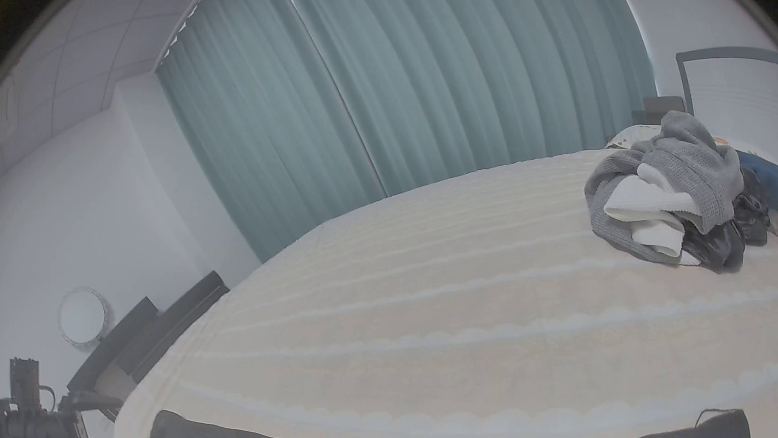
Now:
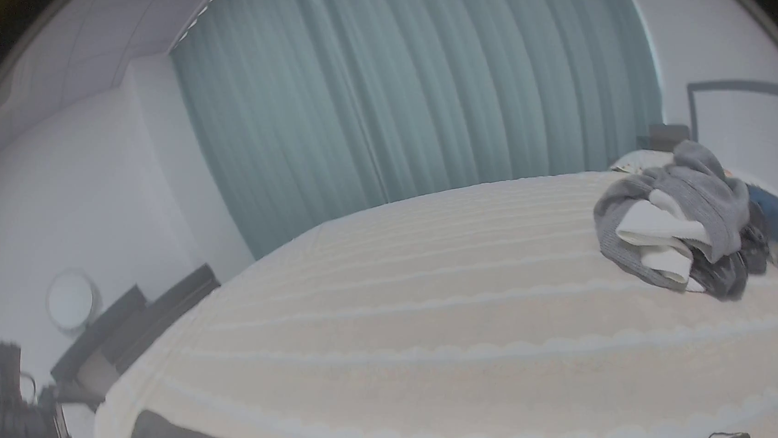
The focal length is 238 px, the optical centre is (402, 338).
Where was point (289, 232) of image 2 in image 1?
[292, 234]
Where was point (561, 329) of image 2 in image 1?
[547, 309]
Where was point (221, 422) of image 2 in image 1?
[234, 417]
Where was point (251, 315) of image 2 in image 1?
[259, 317]
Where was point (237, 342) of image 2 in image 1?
[246, 343]
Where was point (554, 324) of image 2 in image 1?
[541, 304]
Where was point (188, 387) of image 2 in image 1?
[203, 388]
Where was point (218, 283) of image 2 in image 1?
[227, 289]
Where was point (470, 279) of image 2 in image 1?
[462, 267]
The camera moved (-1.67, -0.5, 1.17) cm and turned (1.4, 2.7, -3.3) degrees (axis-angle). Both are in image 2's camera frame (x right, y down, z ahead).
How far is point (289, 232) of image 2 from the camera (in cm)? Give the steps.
Match in image 1: (292, 234)
Lens distortion: too large to triangulate
Estimated depth: about 188.6 cm
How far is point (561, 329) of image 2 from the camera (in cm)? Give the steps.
Match in image 1: (547, 309)
Lens distortion: too large to triangulate
Estimated depth: about 17.1 cm
